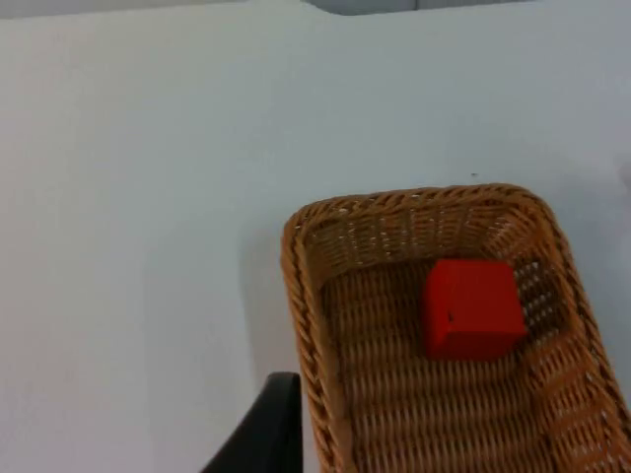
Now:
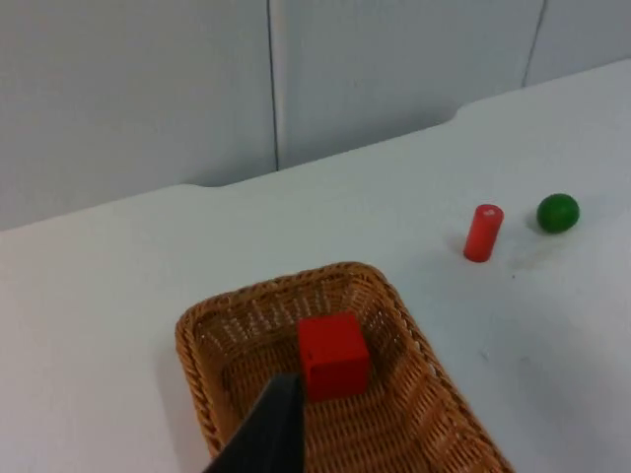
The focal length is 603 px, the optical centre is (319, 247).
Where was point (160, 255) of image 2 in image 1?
[258, 104]
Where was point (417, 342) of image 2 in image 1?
[583, 323]
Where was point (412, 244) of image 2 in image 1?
[575, 162]
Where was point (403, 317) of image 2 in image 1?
[570, 283]
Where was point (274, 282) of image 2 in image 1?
[414, 194]
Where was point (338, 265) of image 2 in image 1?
[499, 188]
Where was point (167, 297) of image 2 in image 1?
[262, 165]
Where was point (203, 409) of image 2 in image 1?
[309, 358]
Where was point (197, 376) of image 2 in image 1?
[305, 311]
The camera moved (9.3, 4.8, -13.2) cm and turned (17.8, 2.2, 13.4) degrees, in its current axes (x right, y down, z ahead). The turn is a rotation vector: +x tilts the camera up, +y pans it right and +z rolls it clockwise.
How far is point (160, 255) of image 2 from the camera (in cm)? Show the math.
Match in image 1: (258, 104)
Lens distortion: small
Corrected for the turn = (258, 104) rotated by (-17.8, -2.2, -13.4) degrees = (227, 313)
Parallax in x = 227 - 160 = 67 px
Pixels from centre = 227 - 319 = -92 px
Depth = (focal length * move right - pixels from centre * move ahead) / parallax = (603 * 9.3 - (-92) * (-13.2)) / 67 = (5607.9 - 1214.4) / 67 = 4393.5 / 67 = 65.6 cm
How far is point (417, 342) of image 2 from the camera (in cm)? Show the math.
Match in image 1: (583, 323)
Lens distortion: small
Corrected for the turn = (583, 323) rotated by (-17.8, -2.2, -13.4) degrees = (608, 455)
Parallax in x = 608 - 417 = 191 px
Pixels from centre = 608 - 319 = 289 px
Depth = (focal length * move right - pixels from centre * move ahead) / parallax = (603 * 9.3 - 289 * (-13.2)) / 191 = (5607.9 - (-3814.8)) / 191 = 9422.7 / 191 = 49.3 cm
